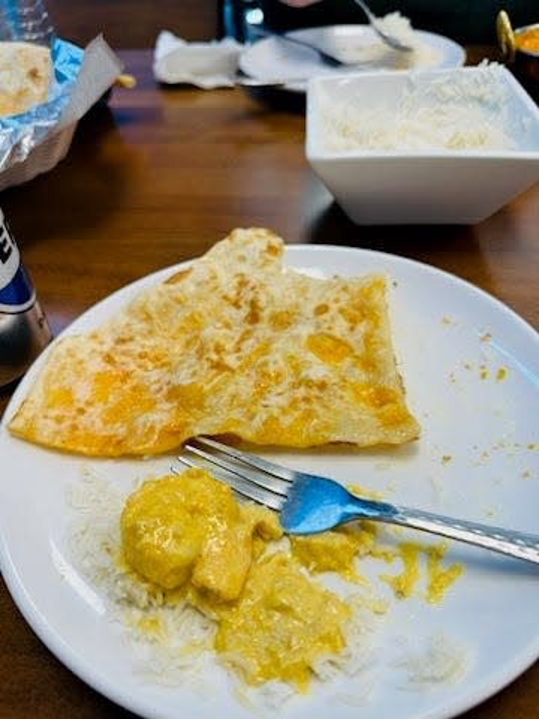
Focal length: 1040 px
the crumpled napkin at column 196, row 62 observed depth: 1.072 m
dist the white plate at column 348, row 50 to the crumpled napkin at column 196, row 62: 0.159 m
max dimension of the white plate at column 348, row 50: 0.229 m
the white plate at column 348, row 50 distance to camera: 1.085 m
